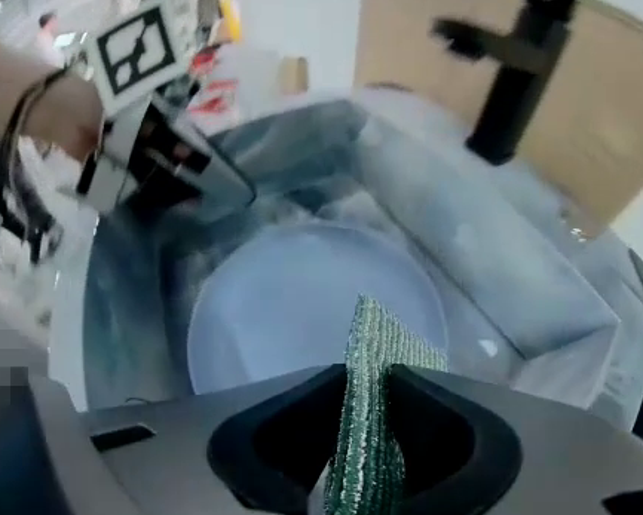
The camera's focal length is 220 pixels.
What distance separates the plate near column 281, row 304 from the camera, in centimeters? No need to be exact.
26 centimeters
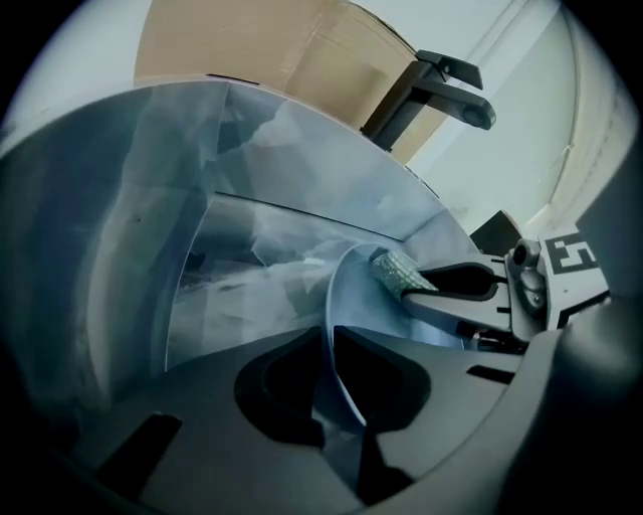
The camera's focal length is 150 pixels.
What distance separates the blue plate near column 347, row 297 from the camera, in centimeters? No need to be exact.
15 centimeters
